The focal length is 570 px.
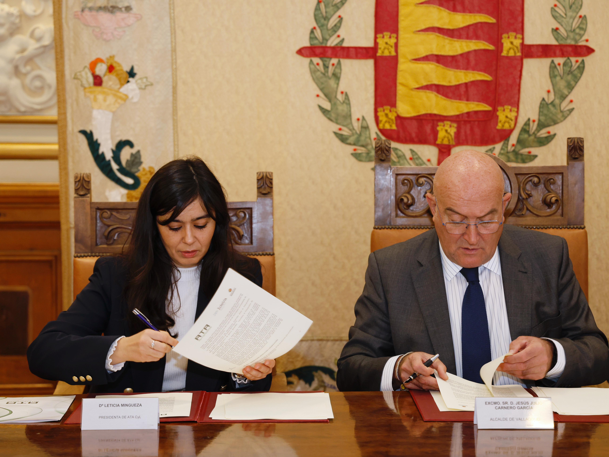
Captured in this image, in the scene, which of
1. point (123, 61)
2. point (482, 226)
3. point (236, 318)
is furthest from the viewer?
point (123, 61)

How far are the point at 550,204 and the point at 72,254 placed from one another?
2.57m

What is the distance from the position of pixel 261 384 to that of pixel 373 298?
473 millimetres

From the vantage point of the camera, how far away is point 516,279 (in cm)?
191

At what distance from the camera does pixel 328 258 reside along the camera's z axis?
3468 millimetres

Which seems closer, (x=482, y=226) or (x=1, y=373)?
(x=482, y=226)

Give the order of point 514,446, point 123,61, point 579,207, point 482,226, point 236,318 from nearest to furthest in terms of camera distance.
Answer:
point 514,446, point 236,318, point 482,226, point 579,207, point 123,61

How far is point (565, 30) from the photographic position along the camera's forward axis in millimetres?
3328

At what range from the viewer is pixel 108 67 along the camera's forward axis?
10.9ft

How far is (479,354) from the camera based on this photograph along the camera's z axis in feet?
5.95

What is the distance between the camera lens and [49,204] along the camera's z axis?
3553mm

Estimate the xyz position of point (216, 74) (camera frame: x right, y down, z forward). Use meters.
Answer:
(-0.52, -0.91, 3.38)

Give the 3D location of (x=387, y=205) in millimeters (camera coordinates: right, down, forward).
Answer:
(341, -94, 2363)

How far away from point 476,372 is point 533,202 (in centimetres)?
89

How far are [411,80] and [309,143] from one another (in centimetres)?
70

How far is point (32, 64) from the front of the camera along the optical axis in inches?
142

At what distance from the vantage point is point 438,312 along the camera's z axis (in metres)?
1.86

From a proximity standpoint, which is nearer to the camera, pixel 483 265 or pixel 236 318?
pixel 236 318

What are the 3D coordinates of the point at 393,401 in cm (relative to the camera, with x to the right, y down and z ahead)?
(23, 44, 146)

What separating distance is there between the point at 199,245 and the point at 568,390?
1.21m

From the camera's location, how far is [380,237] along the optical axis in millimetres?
2350

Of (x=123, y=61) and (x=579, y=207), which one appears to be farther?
(x=123, y=61)

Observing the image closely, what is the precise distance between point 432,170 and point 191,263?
41.5 inches
